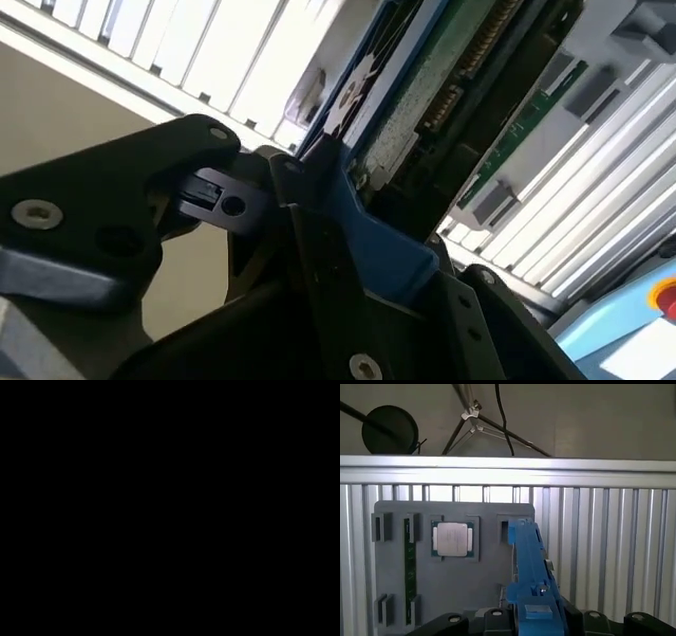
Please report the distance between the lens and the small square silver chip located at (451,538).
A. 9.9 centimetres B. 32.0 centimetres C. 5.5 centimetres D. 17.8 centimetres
B.
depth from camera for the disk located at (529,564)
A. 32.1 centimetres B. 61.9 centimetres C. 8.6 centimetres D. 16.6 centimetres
D.
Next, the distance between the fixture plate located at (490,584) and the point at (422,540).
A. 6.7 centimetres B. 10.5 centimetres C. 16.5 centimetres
B.
